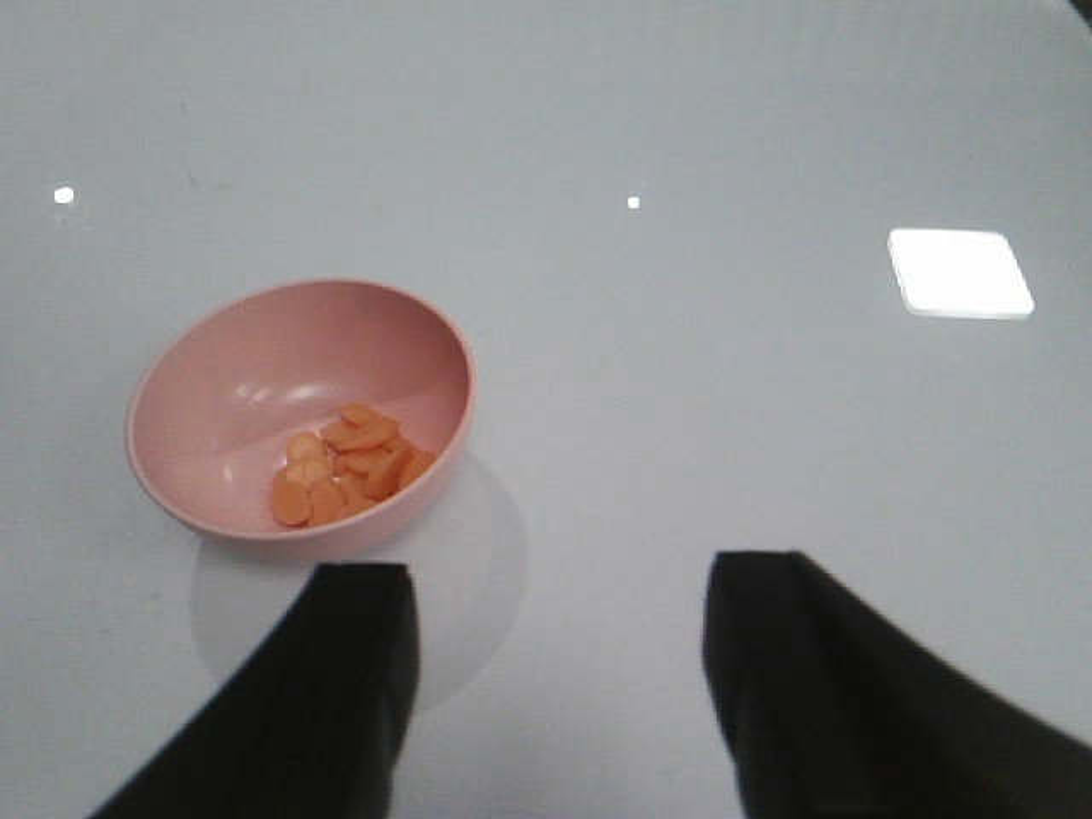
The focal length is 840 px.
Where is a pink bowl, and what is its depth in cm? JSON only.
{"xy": [270, 365], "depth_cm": 35.9}
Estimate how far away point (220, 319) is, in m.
0.354
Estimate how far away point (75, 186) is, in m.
0.516
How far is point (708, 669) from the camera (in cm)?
11.4
